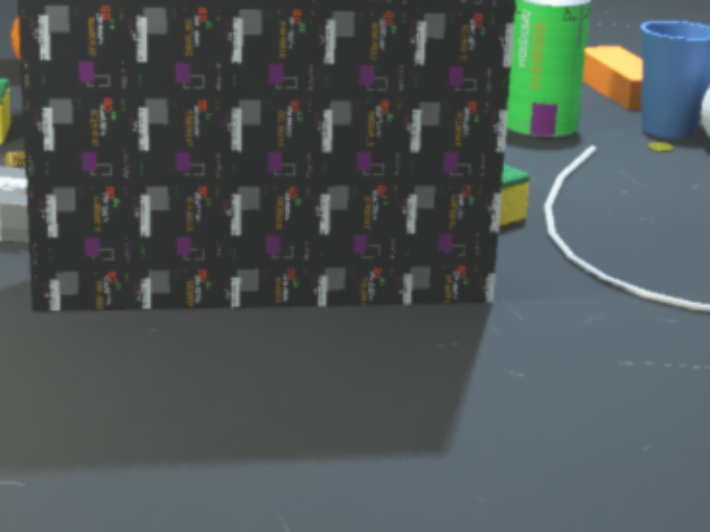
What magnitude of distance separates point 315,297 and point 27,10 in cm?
23.6

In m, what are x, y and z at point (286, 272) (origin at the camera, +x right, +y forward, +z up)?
(-0.041, 0.867, -0.004)

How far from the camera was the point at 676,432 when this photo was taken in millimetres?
742

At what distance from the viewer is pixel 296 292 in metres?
0.87

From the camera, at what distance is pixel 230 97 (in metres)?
0.82

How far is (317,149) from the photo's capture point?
84.0 cm

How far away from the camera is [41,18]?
2.601 ft

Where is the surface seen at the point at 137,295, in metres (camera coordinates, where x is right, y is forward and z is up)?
(-0.128, 0.861, -0.018)

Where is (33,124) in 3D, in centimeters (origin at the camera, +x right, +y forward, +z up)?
(-17.9, 81.5, 7.9)

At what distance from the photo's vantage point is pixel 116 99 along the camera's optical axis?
2.673ft

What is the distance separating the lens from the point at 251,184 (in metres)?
0.84

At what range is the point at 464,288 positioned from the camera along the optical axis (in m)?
0.89

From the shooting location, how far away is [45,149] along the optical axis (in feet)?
2.69
